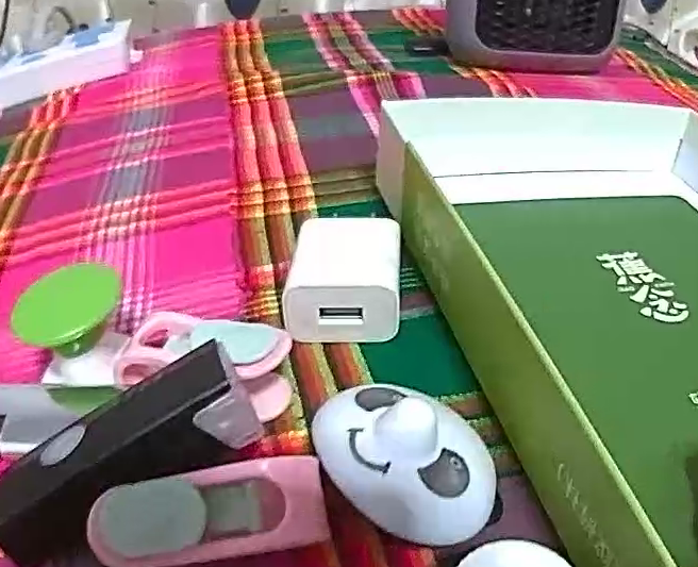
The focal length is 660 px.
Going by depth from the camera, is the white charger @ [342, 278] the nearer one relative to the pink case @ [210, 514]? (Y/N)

N.

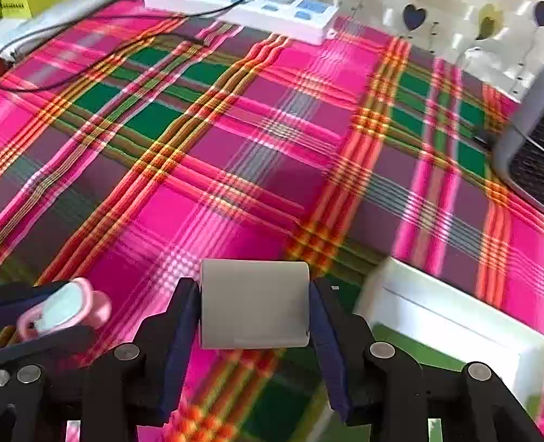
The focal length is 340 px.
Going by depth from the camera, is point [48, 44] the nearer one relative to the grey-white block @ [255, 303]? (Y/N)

N.

